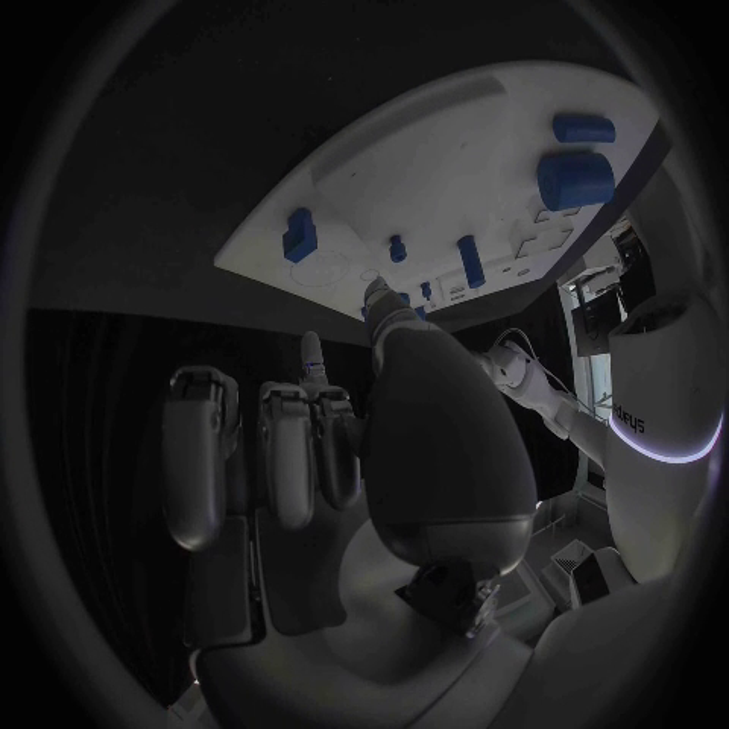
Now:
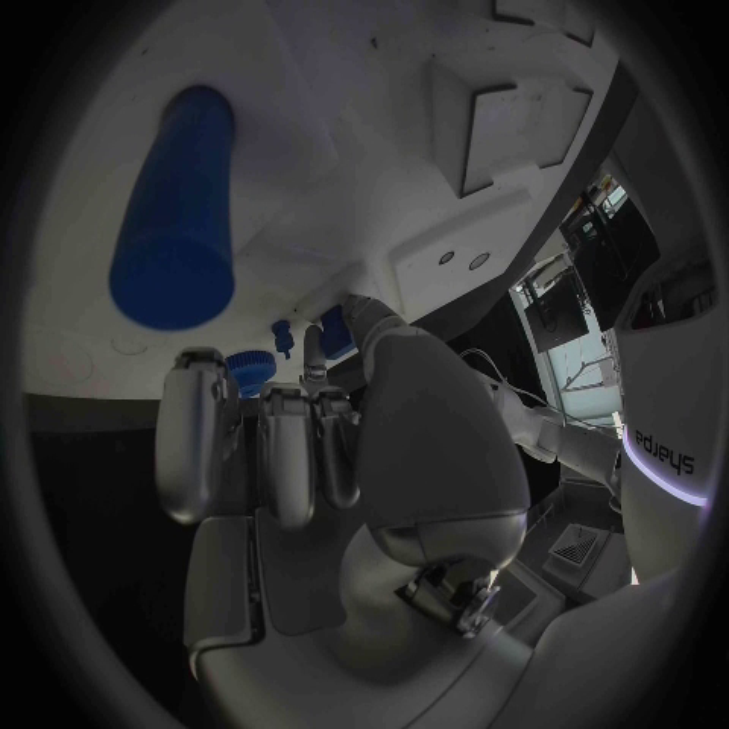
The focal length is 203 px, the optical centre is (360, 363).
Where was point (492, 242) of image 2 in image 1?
[531, 265]
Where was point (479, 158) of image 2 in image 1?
[523, 250]
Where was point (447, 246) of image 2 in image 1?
[507, 266]
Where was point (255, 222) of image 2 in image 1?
[458, 256]
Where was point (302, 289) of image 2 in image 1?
[445, 271]
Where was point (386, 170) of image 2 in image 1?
[492, 242]
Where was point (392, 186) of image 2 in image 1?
[492, 245]
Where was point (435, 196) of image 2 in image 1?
[506, 248]
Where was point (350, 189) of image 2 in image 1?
[479, 246]
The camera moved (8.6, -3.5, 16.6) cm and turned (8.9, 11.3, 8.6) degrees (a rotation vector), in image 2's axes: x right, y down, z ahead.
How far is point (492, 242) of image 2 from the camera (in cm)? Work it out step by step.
Match in image 1: (531, 265)
Lens distortion: too large to triangulate
Depth ≈ 13.8 cm
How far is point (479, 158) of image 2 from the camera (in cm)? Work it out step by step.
Match in image 1: (523, 250)
Lens distortion: too large to triangulate
Depth ≈ 5.1 cm
